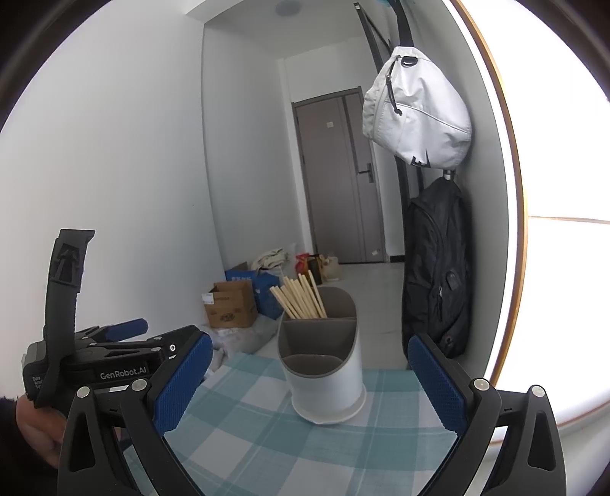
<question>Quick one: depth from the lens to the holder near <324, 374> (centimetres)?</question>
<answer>24.9</answer>
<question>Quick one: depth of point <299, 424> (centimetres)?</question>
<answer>27.9</answer>
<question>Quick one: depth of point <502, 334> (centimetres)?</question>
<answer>27.5</answer>
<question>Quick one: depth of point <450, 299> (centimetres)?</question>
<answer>42.4</answer>
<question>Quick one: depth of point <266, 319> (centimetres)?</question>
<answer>134.5</answer>
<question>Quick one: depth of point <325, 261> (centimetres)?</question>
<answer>219.5</answer>
